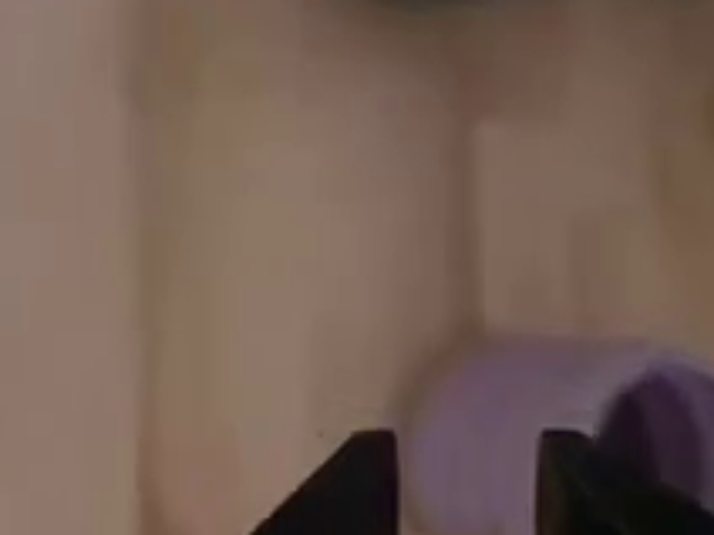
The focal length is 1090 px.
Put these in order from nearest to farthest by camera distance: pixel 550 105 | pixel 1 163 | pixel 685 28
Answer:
pixel 1 163, pixel 550 105, pixel 685 28

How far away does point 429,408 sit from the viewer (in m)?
0.412

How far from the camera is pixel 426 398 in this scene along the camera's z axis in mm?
420

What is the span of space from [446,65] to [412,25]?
2.1cm

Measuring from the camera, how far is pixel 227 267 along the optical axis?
0.389 meters

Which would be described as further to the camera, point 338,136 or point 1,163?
point 338,136

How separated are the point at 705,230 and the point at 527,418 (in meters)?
0.191

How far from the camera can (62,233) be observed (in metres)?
0.363

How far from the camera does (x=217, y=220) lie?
15.27 inches

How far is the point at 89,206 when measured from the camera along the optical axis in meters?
0.367

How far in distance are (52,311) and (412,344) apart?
137 millimetres

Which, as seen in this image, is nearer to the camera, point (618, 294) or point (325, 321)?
point (325, 321)

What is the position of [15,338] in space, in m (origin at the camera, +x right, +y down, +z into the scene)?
(-0.110, 0.023, 0.354)

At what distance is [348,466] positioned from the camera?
9.3 centimetres

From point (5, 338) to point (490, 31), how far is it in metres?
0.226

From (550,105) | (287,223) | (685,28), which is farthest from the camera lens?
(685,28)

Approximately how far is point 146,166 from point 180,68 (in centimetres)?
3.7

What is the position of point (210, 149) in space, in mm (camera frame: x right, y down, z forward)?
(-52, -41, 388)

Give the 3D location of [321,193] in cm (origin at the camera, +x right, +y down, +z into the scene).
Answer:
(-1.3, -2.7, 40.8)

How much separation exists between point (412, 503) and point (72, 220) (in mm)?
162

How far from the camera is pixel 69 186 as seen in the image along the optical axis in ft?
1.197

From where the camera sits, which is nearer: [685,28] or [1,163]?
[1,163]

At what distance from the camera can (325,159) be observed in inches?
16.09
